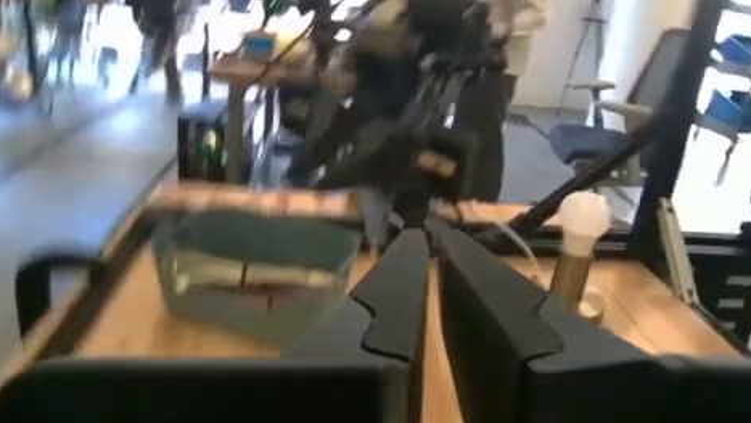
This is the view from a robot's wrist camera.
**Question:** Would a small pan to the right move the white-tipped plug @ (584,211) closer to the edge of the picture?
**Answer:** no

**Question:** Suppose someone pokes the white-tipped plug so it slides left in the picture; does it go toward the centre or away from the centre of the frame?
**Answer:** toward the centre

